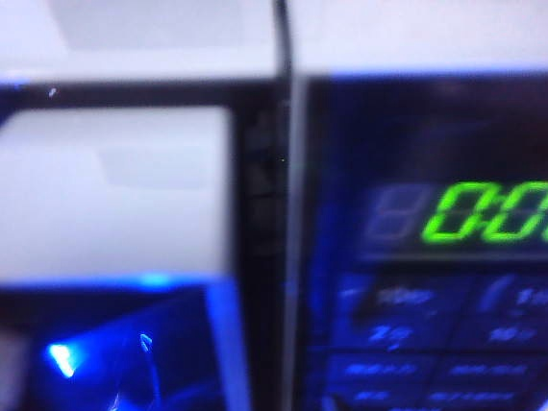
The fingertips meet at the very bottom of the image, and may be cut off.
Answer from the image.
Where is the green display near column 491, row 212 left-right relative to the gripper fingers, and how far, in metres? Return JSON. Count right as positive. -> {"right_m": 0.05}
